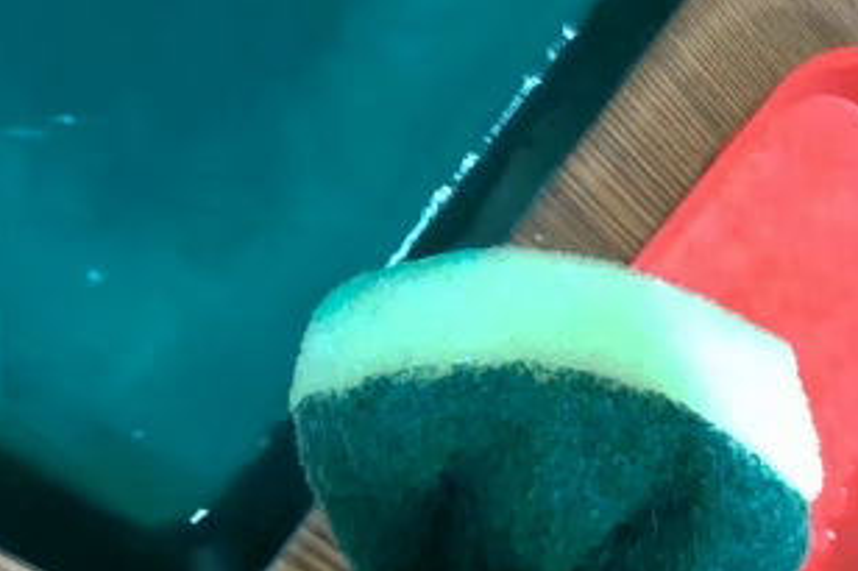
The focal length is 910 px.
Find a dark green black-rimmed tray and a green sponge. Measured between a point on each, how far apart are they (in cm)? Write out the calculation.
Dark green black-rimmed tray: at (227, 62), depth ≈ 22.3 cm
Green sponge: at (555, 424), depth ≈ 7.7 cm
Difference in the image plane ≈ 10.1 cm
Depth difference = 22.3 − 7.7 = 14.6 cm
Straight-line distance = √(difference in the image plane² + depth difference²) = √(10.1² + 14.6²) = 17.8 cm
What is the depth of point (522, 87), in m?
0.256
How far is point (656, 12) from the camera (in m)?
0.234
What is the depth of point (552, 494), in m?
0.081
